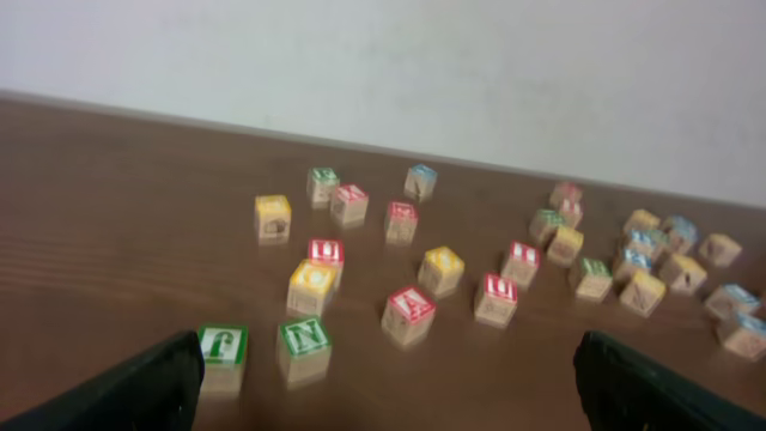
**How far forward is the yellow-faced cube at <272, 205>, measured from the fingertips along where the gripper points? Tell me briefly.**
Approx. 27.6 cm.

**Along the gripper's forward direction, how far do the fingertips have left to the green-edged block at <222, 337>? Tell me briefly.**
Close to 11.9 cm.

**Before grasping the green-edged block at <222, 337>, should you move the gripper right?**
No.

**does the gripper need to shift right to line up with the yellow-faced cube at <272, 205>**
No.

